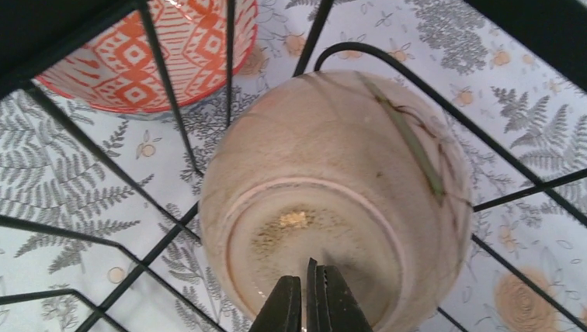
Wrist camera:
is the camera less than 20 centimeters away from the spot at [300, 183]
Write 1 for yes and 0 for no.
1

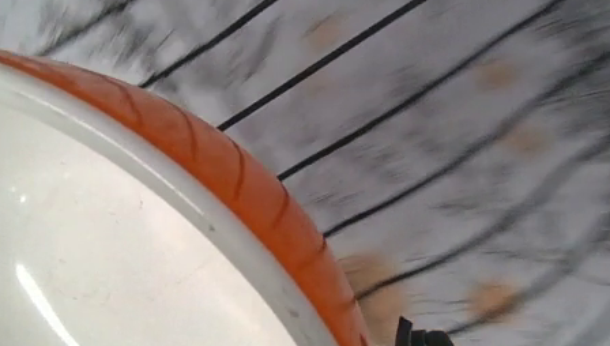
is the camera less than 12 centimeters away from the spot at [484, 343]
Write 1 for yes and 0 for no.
0

